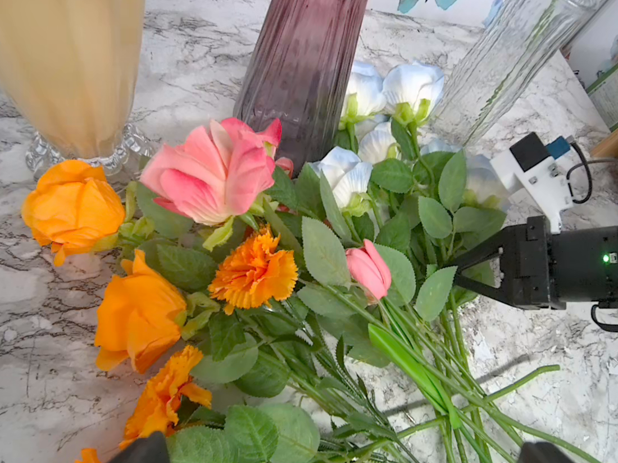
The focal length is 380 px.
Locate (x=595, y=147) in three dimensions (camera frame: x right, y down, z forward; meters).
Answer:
(0.482, -0.132, 0.598)

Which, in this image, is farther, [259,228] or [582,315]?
[582,315]

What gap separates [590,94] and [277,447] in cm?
84.9

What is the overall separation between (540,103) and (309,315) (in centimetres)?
56.4

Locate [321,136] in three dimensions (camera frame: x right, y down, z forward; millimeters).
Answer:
(13, -82, 351)

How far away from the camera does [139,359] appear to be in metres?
0.262

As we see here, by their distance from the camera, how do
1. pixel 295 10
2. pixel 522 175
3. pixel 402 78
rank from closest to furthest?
pixel 295 10
pixel 522 175
pixel 402 78

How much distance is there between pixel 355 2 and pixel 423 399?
30.4 cm

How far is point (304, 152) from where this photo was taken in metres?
0.360

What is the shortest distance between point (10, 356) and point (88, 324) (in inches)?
1.81

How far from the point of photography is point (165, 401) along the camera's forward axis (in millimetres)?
237

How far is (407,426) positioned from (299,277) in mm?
165

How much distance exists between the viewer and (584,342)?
1.347ft

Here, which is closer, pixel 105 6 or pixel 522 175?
pixel 105 6

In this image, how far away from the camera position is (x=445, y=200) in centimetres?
36.1

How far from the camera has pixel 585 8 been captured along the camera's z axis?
34.4cm

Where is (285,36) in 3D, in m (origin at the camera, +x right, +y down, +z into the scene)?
(-0.016, -0.135, 0.287)

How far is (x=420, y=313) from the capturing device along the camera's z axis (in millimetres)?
307

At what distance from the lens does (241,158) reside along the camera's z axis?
0.242m

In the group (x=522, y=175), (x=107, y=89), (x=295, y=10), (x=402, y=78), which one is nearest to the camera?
(x=107, y=89)

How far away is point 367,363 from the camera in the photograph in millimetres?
309

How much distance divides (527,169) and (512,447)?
0.239m

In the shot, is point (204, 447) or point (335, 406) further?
point (335, 406)
